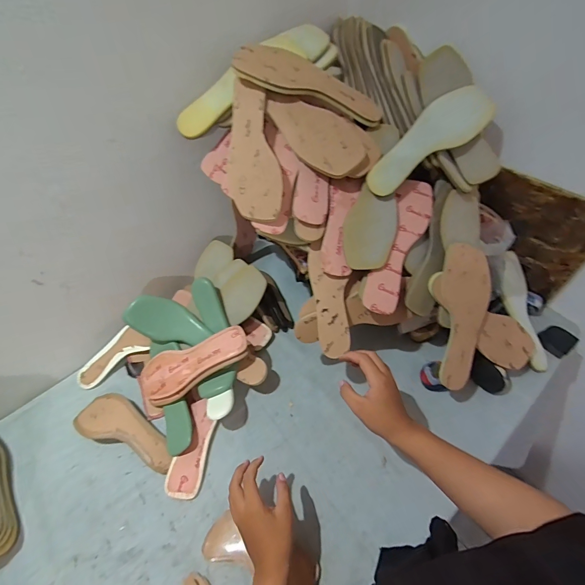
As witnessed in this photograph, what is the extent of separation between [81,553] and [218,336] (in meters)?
0.403

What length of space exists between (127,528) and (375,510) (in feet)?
1.342

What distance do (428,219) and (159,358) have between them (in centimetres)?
56.7

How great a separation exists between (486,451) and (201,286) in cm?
60.2

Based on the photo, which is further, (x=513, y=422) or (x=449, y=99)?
(x=513, y=422)

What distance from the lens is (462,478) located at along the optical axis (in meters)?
0.394

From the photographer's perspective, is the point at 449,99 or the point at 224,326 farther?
the point at 224,326

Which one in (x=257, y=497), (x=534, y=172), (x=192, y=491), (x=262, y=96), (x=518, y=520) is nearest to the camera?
(x=518, y=520)

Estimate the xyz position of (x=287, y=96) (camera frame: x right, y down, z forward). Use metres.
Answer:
(-0.008, -0.305, 0.525)

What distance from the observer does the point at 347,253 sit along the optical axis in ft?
1.887

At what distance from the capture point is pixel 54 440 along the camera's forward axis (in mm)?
654

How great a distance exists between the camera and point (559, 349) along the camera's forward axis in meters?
0.654

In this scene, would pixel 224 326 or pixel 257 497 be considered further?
pixel 224 326

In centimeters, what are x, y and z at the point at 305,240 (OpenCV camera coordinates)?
(2.3, -8.8, 57.0)

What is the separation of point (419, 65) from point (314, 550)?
0.818 metres

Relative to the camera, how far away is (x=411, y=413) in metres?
0.633

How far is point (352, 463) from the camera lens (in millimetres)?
583

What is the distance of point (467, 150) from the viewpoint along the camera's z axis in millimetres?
582

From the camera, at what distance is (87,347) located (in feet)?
2.333

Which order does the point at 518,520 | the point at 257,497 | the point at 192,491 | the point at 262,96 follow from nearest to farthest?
the point at 518,520 → the point at 257,497 → the point at 262,96 → the point at 192,491

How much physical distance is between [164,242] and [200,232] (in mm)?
84

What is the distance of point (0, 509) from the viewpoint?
0.555 meters

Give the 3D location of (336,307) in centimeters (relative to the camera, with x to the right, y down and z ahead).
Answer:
(7.5, 2.6, 57.7)
